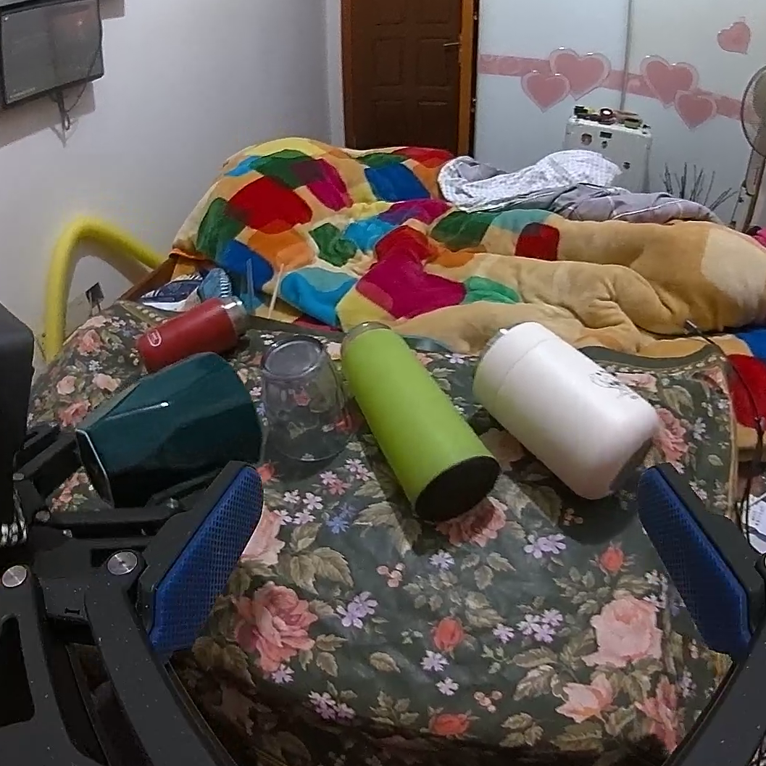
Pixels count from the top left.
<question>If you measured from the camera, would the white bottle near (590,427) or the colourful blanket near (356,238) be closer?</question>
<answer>the white bottle</answer>
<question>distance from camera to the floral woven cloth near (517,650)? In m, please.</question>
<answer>Somewhere near 0.23 m.</answer>
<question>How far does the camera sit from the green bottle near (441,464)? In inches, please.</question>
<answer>Looks like 11 in.</answer>
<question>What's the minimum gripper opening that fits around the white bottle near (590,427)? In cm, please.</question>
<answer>I'd say 8 cm.</answer>
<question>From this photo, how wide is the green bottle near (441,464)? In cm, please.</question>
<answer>Close to 6 cm.</answer>
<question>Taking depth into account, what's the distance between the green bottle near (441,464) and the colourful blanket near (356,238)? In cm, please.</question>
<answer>I get 69 cm.</answer>
